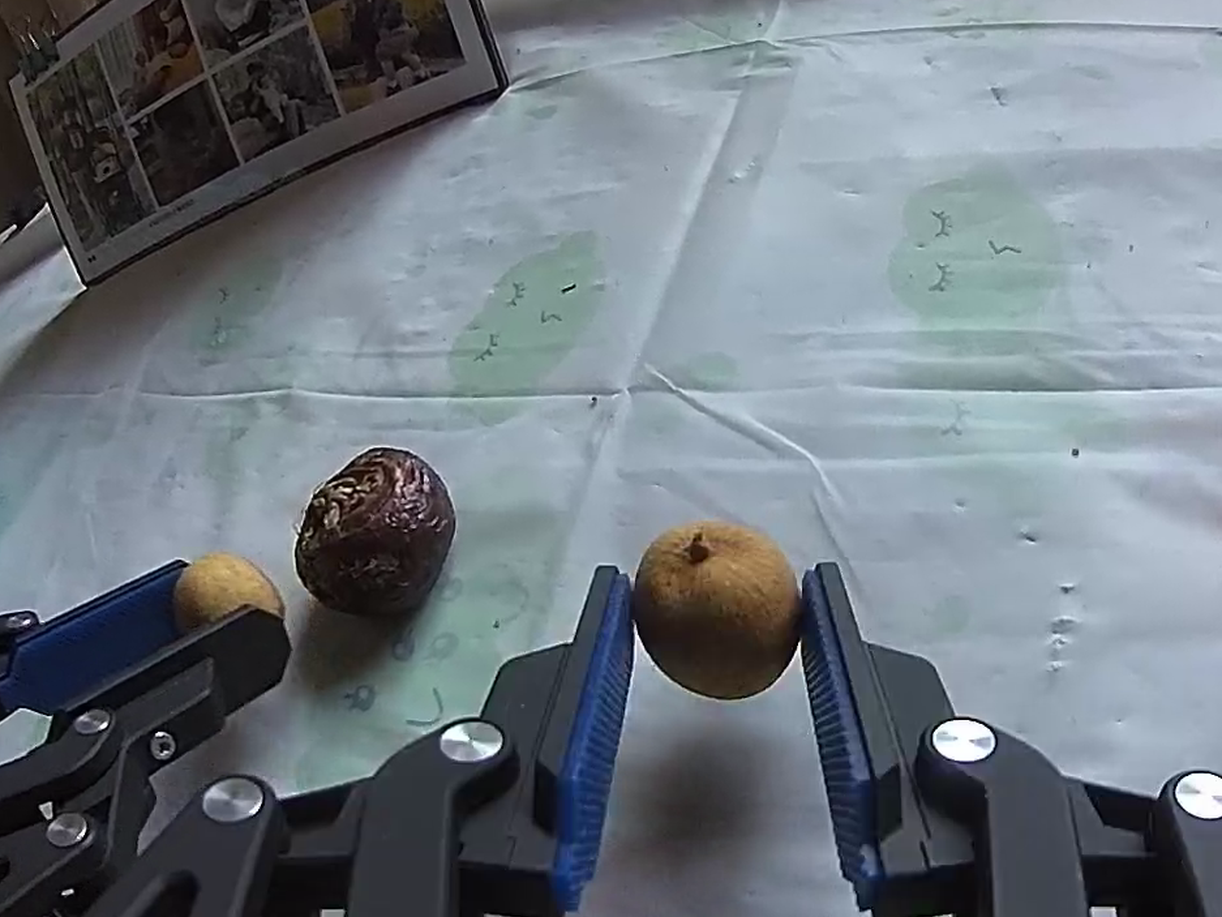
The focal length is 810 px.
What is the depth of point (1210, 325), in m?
0.160
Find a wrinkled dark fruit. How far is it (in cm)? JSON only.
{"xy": [380, 522], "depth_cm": 15.6}
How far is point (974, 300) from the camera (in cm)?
18.4
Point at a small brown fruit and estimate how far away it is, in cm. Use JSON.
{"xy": [712, 586], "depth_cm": 11.1}
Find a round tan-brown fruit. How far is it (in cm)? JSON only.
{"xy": [213, 586], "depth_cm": 14.0}
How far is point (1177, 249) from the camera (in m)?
0.179
